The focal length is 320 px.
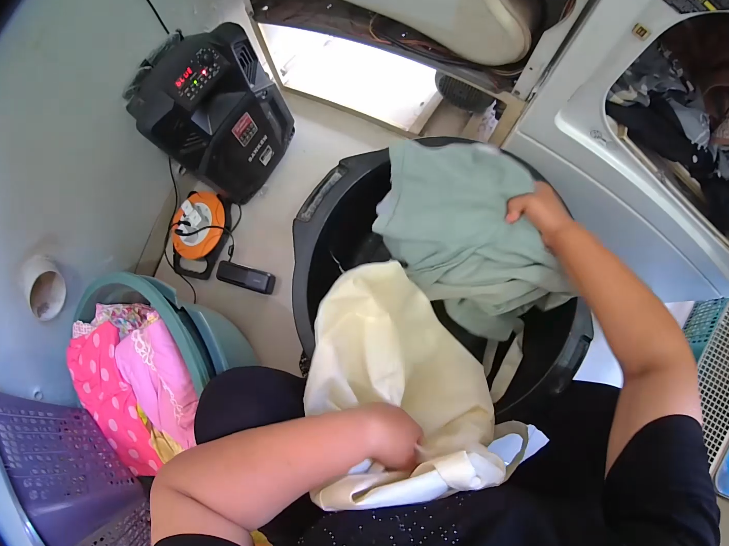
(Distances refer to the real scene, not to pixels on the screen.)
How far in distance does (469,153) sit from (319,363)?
1.156 feet

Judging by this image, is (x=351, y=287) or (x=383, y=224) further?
(x=383, y=224)

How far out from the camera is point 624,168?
0.383 meters

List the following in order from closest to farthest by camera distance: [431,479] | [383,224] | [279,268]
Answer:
[431,479]
[383,224]
[279,268]

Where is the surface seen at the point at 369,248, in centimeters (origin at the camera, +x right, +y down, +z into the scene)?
(1.2, -6.1, 79.2)

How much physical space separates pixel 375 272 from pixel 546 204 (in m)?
0.239

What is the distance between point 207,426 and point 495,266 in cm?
43.9

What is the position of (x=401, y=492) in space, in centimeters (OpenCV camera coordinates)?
(2.5, 19.9, 23.7)

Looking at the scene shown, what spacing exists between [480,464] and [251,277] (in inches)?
25.76

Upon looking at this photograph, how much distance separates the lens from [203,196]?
776 millimetres

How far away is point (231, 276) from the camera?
765mm

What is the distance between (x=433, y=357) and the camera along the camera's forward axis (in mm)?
487

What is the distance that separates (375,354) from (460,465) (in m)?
0.166

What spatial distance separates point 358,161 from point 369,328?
13.16 inches

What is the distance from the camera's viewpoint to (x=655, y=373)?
0.210 meters

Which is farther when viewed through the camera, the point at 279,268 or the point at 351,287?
the point at 279,268

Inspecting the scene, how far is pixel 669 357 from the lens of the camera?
0.205m

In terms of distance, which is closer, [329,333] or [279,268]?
[329,333]

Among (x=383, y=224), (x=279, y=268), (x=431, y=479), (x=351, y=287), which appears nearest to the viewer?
(x=431, y=479)

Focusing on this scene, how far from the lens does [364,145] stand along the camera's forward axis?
2.618ft

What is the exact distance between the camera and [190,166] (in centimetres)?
57.6

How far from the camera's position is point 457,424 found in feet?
1.257

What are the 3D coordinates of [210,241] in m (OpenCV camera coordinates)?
(-0.411, -0.084, 0.765)
